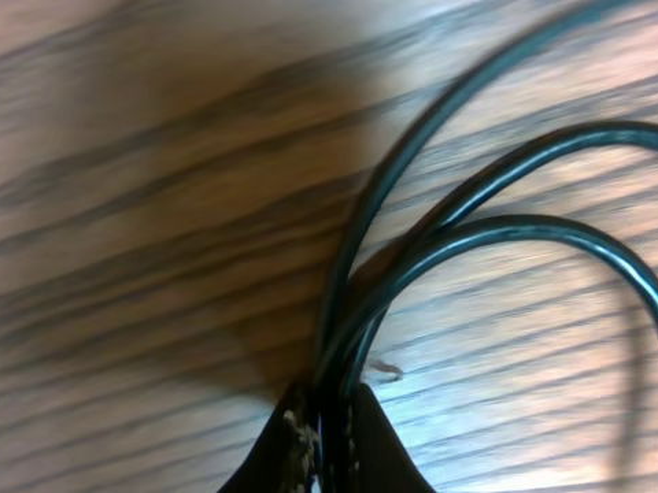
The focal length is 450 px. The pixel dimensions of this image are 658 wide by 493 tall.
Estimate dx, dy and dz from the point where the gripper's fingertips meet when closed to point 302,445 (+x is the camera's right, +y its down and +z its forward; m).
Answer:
(-0.006, 0.000, -0.020)

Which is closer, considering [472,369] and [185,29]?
[185,29]

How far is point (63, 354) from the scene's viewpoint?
0.091m

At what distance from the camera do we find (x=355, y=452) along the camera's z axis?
0.070 meters

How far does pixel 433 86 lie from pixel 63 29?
0.063 m

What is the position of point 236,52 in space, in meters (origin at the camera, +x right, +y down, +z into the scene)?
(-0.016, -0.033, 0.076)

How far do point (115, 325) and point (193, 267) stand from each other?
0.067 feet

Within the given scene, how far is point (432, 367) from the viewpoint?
0.097 metres

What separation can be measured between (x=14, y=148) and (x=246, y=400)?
0.066 meters

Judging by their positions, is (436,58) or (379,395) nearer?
(436,58)

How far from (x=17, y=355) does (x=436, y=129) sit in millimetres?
94

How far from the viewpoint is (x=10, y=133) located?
7.8cm

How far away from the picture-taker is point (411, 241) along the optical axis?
0.287ft

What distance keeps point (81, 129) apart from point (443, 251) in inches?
2.74

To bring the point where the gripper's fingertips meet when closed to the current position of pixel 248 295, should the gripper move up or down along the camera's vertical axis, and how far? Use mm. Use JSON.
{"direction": "up", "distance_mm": 24}

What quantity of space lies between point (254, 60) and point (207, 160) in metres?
0.019

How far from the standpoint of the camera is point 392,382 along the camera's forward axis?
0.098 meters

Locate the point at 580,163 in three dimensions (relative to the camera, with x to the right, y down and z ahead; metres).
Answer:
(0.049, -0.016, 0.085)

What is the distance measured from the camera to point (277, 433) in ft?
0.226

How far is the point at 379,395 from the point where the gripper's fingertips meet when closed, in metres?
0.011

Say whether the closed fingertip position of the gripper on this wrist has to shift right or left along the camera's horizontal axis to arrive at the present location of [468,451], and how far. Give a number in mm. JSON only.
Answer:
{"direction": "right", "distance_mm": 32}

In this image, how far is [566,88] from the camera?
0.080 m

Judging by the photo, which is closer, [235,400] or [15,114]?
[15,114]

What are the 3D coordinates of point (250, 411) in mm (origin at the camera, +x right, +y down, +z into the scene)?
(-17, 36, 98)

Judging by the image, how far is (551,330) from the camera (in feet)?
0.316
